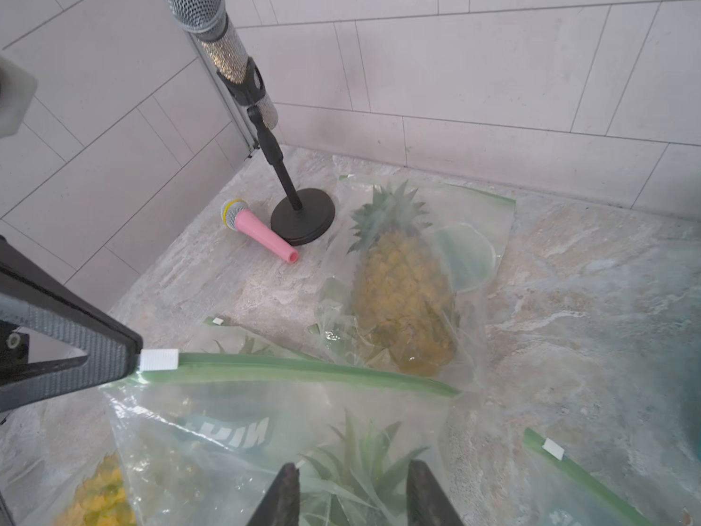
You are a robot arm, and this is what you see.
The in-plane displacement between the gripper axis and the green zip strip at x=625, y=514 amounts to 22.8 centimetres to the right and 18.4 centimetres down.
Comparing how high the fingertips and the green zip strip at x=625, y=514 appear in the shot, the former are higher.
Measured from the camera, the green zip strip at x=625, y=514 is 26.5 centimetres away.
